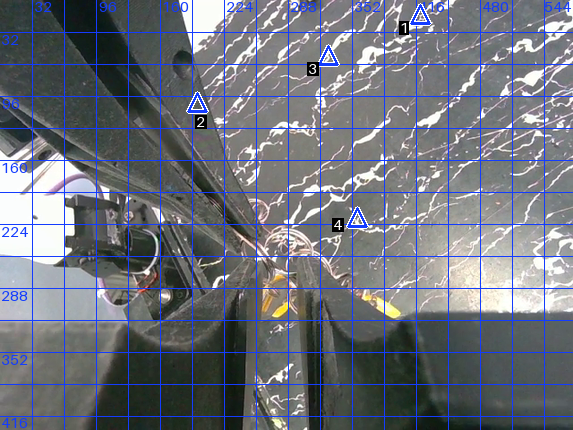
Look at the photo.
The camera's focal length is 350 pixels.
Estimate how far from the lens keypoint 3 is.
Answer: From where the picture was taken, keypoint 3 is about 48.7 cm away.
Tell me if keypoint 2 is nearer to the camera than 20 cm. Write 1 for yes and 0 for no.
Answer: 1
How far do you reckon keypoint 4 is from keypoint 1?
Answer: Straight-line distance, keypoint 4 to keypoint 1: 27.6 cm.
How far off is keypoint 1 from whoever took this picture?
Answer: The distance from the camera to keypoint 1 comes out to 44.7 cm.
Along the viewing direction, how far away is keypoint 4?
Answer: Keypoint 4 is at a depth of 41.5 cm.
